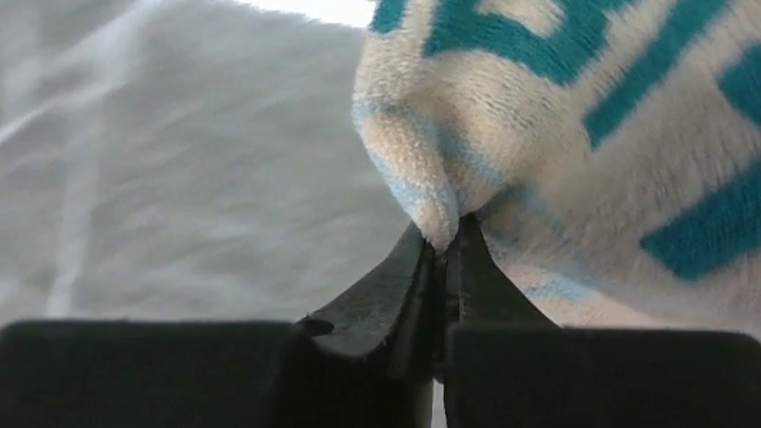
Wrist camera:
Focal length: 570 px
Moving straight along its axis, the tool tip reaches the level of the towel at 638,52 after 0.009 meters.
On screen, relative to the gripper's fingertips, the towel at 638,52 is higher.
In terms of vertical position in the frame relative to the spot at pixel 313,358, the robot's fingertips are further up.
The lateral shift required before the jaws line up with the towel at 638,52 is 0.040 meters to the right.
